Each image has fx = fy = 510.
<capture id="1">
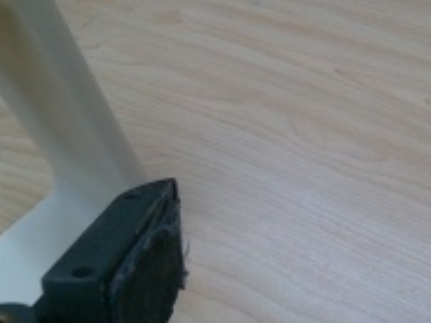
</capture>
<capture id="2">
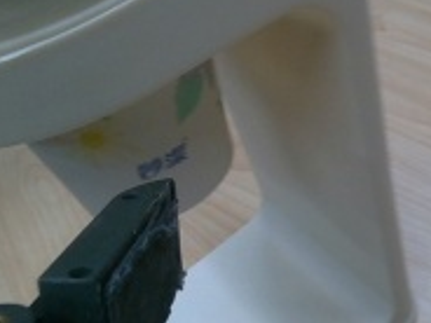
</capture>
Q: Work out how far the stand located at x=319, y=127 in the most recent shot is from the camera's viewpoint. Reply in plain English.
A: Measured from the camera, the stand located at x=319, y=127 in the most recent shot is 6.6 inches away.
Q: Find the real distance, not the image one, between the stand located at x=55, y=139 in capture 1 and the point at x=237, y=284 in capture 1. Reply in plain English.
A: Going straight from the stand located at x=55, y=139 in capture 1 to the point at x=237, y=284 in capture 1 covers 4.6 inches.
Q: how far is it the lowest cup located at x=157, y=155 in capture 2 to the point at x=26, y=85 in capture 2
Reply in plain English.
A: Straight-line distance, the lowest cup located at x=157, y=155 in capture 2 to the point at x=26, y=85 in capture 2: 2.0 inches.
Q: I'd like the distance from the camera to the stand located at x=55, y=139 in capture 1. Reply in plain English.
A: The stand located at x=55, y=139 in capture 1 sits 10.4 inches from the camera.
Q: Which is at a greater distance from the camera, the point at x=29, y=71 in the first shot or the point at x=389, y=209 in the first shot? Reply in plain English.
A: Of the point at x=29, y=71 in the first shot and the point at x=389, y=209 in the first shot, the one sitting further away is the point at x=389, y=209 in the first shot.
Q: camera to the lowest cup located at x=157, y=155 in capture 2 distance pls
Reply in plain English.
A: The camera is separated from the lowest cup located at x=157, y=155 in capture 2 by 5.7 inches.
